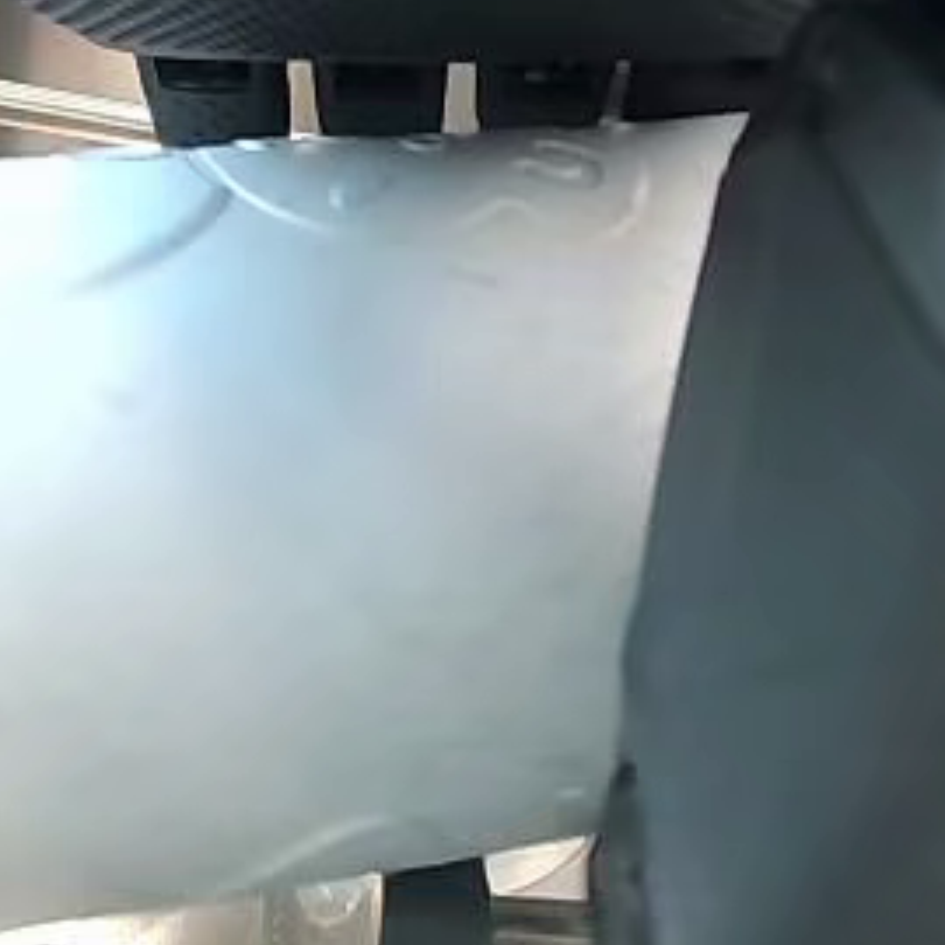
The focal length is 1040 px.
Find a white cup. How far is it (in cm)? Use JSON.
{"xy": [145, 551], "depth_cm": 7.4}
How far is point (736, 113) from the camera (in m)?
0.091
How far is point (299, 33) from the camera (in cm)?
7.6
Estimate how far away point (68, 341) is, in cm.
7.8
